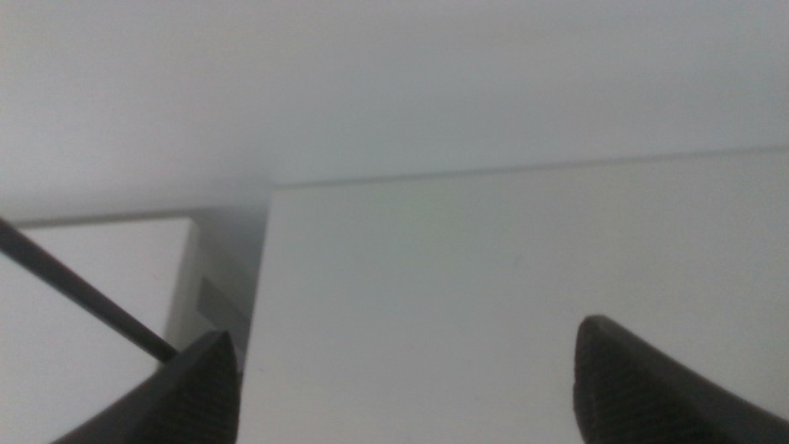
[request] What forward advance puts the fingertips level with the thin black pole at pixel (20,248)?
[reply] Around 25.0 centimetres
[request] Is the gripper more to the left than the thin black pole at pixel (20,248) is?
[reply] No
